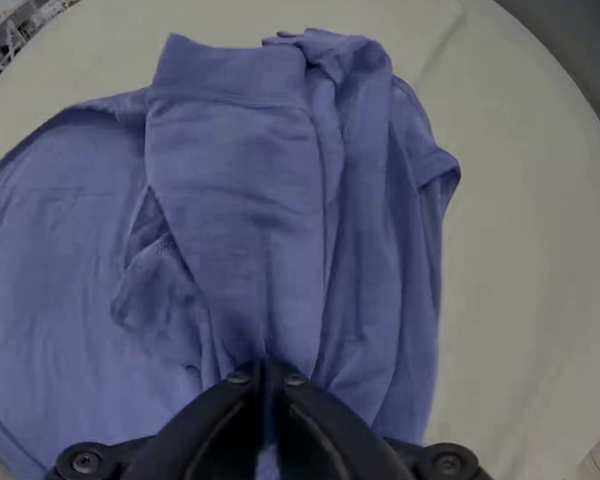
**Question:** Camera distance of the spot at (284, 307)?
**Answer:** 10.5 cm

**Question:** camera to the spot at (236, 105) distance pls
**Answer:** 11.5 cm

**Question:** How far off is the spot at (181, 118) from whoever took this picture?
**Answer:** 11.1 cm

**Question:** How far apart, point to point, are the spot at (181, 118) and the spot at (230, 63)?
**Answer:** 4.3 cm

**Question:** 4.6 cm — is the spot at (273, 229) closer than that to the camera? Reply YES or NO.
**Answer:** NO

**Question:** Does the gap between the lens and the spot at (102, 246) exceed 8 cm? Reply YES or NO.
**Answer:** YES

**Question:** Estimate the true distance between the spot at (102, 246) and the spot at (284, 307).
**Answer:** 11.0 cm

